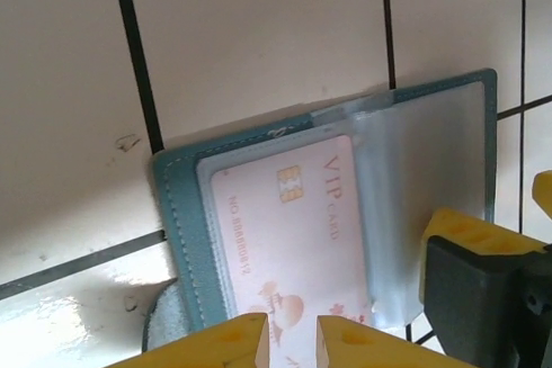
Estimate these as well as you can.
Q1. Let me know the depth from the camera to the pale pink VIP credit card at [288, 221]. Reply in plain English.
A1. Estimated at 15.2 cm.

